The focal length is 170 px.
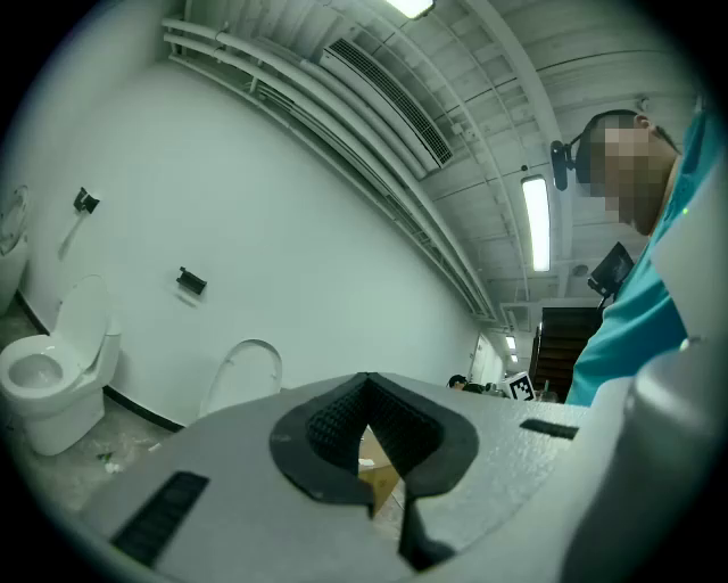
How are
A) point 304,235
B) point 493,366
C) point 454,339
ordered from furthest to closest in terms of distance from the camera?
1. point 493,366
2. point 454,339
3. point 304,235

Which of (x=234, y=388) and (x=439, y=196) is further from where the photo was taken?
(x=439, y=196)

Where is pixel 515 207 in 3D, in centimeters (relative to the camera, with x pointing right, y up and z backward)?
(159.1, 87.9, -138.4)

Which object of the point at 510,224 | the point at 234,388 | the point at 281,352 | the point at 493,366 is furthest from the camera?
the point at 493,366

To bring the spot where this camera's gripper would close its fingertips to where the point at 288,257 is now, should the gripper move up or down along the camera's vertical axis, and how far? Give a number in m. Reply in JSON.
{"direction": "up", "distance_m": 0.296}

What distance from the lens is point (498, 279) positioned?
2.598 m

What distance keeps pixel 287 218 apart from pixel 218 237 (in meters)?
0.511

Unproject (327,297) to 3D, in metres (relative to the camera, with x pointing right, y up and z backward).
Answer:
(-0.321, -0.061, -1.398)

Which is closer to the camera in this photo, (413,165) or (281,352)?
(281,352)

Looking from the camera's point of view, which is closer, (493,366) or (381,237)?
(381,237)

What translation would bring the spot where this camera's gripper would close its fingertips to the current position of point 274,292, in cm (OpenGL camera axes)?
(-65.6, 4.1, -103.1)

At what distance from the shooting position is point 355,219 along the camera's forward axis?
161.2 centimetres

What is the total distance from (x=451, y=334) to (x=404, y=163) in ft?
8.796

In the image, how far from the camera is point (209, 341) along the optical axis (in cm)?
85.4

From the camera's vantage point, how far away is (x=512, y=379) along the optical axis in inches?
10.31

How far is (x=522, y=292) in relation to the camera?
2555 millimetres

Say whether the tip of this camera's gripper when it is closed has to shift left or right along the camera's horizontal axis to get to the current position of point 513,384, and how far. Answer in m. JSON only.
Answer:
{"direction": "right", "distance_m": 0.284}

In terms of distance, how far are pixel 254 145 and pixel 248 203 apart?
1.811ft

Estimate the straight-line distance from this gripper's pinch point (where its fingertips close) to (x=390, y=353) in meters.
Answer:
1.866

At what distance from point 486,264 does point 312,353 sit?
2807mm

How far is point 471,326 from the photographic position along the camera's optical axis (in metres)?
3.506

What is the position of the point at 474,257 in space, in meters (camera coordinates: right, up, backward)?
(1.726, 0.516, -2.448)

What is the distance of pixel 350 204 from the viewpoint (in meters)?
1.583

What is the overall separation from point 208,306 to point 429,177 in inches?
89.51

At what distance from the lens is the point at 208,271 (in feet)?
2.858

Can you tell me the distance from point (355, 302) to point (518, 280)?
2816mm

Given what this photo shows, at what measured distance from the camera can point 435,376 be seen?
2454mm
